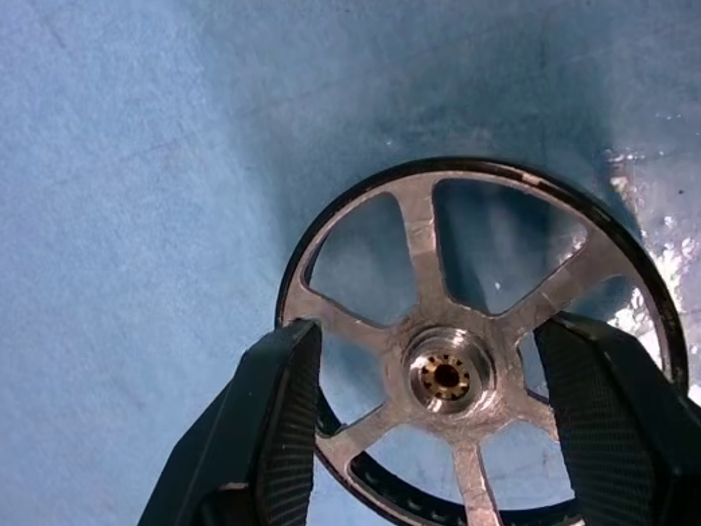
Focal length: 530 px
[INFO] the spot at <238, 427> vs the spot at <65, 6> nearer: spot at <238, 427>
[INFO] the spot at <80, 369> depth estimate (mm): 183
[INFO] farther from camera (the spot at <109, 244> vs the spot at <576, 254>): spot at <109, 244>
